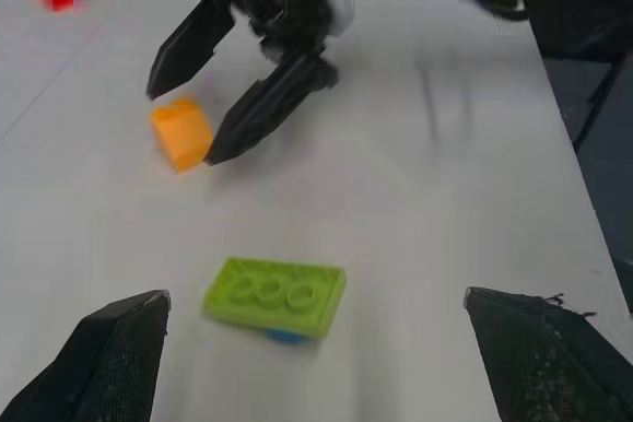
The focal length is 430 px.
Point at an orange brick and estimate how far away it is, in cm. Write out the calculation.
Position in the image: (179, 133)
Edge pixels: (169, 104), (198, 163)
Span in pixels = √((198 - 169)² + (163 - 104)²) = 66 px
Real span ≈ 4.0 cm
Distance = focal length × real span / span in pixels = 430 × 4.0 / 66 = 26.1 cm
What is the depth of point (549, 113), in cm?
29.0
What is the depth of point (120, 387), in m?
0.073
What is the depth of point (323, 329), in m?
0.178
